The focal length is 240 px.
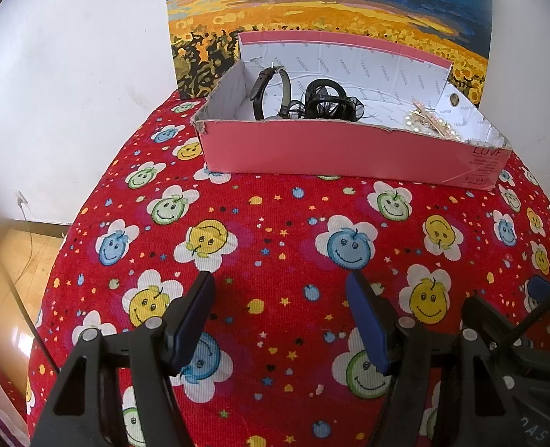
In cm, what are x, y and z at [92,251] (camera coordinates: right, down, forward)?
(-13.8, 2.2, 13.7)

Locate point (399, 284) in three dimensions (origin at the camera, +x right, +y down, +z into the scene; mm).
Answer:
(71, 35, 117)

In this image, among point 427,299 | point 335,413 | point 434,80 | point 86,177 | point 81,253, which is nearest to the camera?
point 335,413

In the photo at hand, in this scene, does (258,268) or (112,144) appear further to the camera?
(112,144)

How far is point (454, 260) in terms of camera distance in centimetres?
12.1

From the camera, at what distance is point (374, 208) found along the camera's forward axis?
5.89 inches

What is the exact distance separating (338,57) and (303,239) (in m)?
0.228

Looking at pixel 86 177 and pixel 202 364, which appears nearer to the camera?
pixel 202 364

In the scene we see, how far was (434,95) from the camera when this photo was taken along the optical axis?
0.744 ft

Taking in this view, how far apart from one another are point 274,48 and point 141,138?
18.7 centimetres

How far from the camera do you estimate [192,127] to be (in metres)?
0.231

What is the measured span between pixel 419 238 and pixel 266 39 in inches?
10.03

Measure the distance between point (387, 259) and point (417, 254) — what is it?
23 mm

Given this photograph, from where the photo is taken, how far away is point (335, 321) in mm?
108

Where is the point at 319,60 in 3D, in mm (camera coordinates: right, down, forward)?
(53, -194, 227)

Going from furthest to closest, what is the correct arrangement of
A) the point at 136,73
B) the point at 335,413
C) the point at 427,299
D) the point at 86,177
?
the point at 86,177 → the point at 136,73 → the point at 427,299 → the point at 335,413

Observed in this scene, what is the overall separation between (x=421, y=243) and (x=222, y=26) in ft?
1.067

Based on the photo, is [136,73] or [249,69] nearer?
[249,69]

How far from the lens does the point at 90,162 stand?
0.457 metres

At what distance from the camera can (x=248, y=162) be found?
16.7cm

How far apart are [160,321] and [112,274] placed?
8.6cm

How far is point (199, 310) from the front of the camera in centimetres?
9.1

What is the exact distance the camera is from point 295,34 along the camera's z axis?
20.0 centimetres
